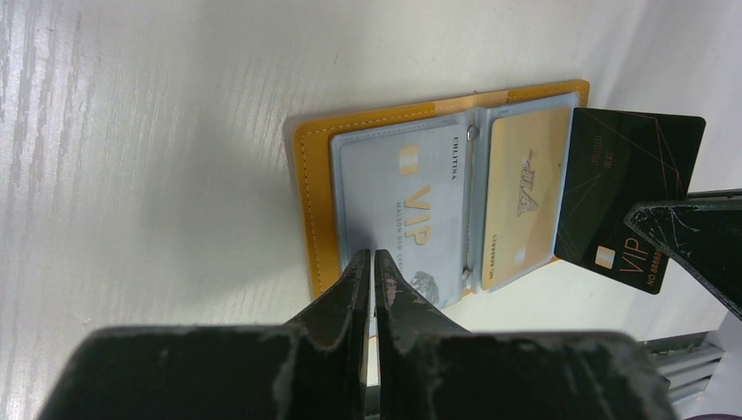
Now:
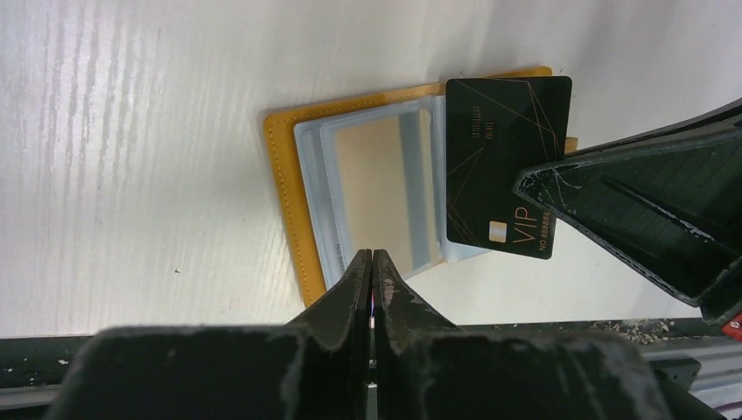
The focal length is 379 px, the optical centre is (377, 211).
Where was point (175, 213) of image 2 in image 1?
[106, 275]
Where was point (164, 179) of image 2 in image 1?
[88, 231]
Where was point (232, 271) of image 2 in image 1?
hidden
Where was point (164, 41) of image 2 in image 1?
[87, 34]
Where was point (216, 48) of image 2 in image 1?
[169, 49]
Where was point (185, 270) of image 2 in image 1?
hidden
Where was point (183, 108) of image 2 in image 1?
[118, 132]
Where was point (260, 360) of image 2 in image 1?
on the gripper
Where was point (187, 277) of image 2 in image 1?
hidden
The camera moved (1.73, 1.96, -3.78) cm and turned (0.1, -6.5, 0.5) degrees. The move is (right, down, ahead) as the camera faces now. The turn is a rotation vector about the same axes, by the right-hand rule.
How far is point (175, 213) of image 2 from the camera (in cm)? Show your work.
Same point in image 1: (106, 275)
Lens distortion: small
With the camera's turn undone = (106, 275) rotated by (-0.1, 6.5, -0.5) degrees = (167, 273)
Shift in y = 273 - 213 = 60 px
Pixels from centre = 273 - 211 = 62 px
Depth = (focal length × move down - pixels from centre × move ahead) / shift = (379 × 1.96 - 62 × (-3.78)) / 60 = (742.84 - (-234.36)) / 60 = 977.2 / 60 = 16.3 cm
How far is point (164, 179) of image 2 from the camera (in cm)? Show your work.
Same point in image 1: (88, 231)
Lens distortion: small
With the camera's turn undone = (88, 231) rotated by (-0.1, 6.5, -0.5) degrees = (151, 232)
Shift in y = 232 - 179 = 53 px
Pixels from centre = 232 - 211 = 21 px
Depth = (focal length × move down - pixels from centre × move ahead) / shift = (379 × 1.96 - 21 × (-3.78)) / 53 = (742.84 - (-79.38)) / 53 = 822.22 / 53 = 15.5 cm
